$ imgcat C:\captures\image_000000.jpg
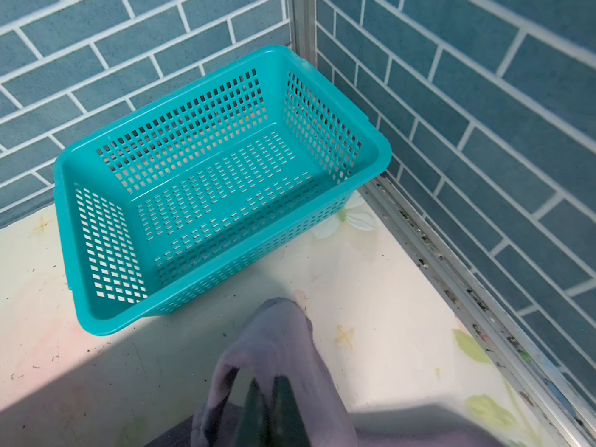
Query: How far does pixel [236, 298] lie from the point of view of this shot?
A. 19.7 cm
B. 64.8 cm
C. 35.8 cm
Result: C.
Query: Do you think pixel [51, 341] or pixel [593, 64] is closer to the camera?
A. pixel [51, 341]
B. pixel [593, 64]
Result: B.
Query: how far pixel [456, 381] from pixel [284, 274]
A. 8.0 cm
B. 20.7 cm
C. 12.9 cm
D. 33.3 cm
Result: B.
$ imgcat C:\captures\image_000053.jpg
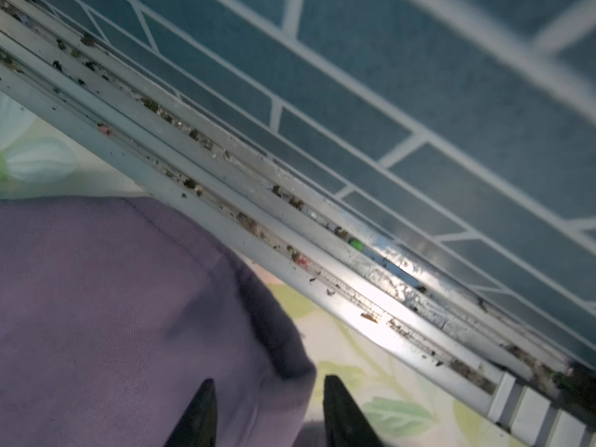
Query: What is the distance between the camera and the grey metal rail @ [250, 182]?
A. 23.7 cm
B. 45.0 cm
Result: A.
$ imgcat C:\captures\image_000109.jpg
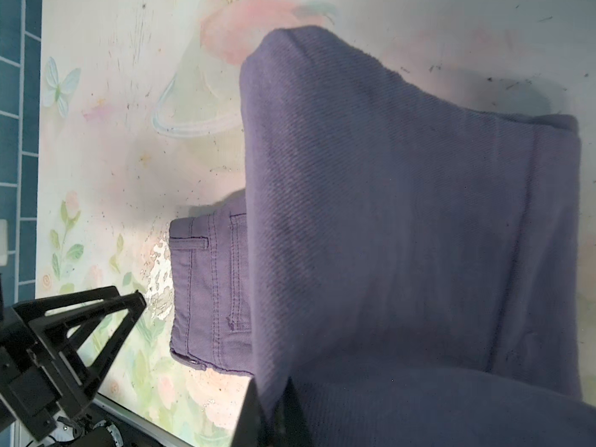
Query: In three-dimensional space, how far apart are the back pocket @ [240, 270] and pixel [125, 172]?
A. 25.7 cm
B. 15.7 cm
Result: A.
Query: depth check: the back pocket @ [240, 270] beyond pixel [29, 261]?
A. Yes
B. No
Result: B.
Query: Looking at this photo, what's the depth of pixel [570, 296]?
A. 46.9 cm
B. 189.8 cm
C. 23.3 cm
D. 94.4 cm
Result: C.
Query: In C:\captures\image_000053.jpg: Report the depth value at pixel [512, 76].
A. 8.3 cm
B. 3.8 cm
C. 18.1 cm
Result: A.
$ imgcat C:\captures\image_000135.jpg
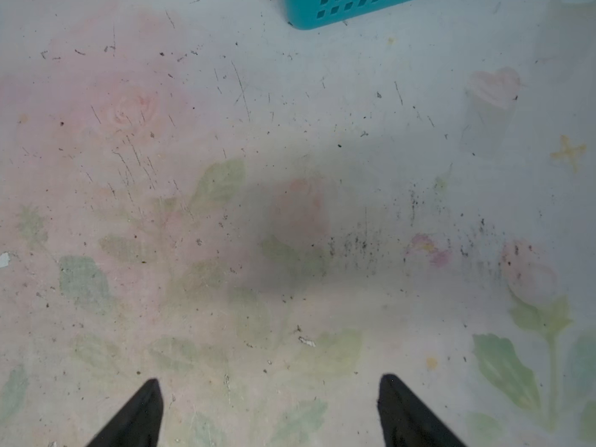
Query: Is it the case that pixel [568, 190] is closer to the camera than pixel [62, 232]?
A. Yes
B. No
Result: B.
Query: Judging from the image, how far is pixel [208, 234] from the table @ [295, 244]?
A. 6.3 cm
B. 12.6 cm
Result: A.
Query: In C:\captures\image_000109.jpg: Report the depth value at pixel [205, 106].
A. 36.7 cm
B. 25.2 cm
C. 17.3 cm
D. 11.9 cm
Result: A.
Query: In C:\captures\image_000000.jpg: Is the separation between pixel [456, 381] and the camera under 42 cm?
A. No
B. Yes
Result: B.
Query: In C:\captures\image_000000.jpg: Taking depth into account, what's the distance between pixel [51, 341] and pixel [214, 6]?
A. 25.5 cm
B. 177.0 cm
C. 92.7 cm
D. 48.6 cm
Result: D.
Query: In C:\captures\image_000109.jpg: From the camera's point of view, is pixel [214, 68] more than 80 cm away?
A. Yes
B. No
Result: B.
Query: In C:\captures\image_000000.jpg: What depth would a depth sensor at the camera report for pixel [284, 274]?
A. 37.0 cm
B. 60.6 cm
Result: A.
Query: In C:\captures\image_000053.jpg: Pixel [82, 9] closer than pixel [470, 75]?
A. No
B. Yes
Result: A.
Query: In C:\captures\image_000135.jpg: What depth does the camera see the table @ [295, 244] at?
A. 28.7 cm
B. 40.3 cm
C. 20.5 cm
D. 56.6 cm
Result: C.
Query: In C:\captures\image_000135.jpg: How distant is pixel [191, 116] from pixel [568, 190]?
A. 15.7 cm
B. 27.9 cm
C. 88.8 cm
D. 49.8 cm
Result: B.
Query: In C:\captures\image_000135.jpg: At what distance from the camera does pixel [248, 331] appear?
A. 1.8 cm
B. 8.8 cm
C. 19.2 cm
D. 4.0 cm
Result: C.
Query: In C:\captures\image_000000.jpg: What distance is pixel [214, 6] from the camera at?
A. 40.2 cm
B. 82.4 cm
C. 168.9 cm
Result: A.
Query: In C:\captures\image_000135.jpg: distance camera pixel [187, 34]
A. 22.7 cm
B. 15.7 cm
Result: A.
